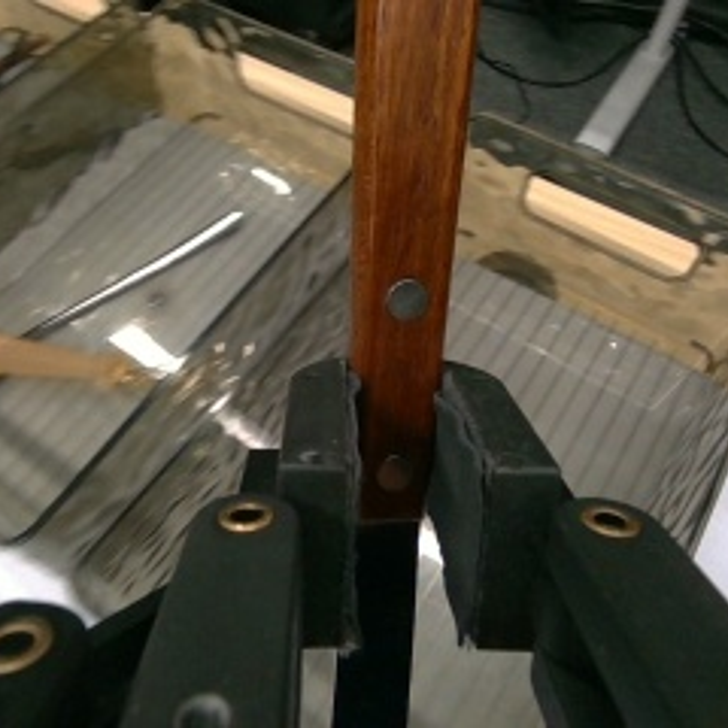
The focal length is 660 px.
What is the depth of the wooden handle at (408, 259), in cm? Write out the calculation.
True size ≈ 1.2 cm
Edge pixels: (353, 256), (450, 262)
Apparent size = √((450 − 353)² + (262 − 256)²) = 97 px
Distance = focal length × true size ÷ apparent size = 660 × 1.2 ÷ 97 = 8.2 cm
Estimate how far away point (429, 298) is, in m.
0.09
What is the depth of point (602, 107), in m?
1.36
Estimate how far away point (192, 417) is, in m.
0.24
